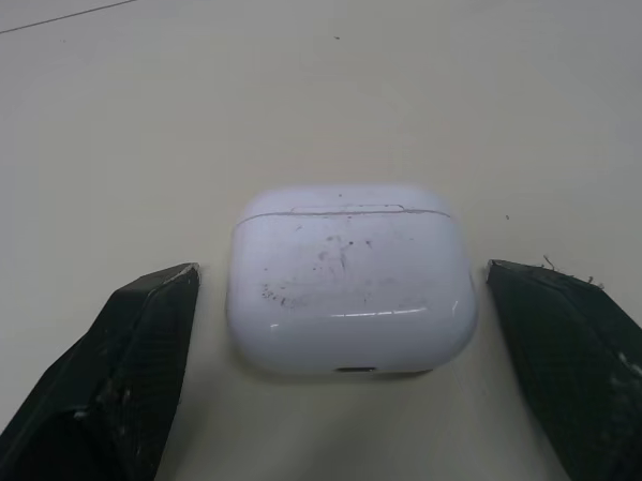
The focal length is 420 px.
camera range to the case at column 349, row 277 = 3 inches
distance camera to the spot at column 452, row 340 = 3 inches
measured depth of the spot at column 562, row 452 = 3 inches
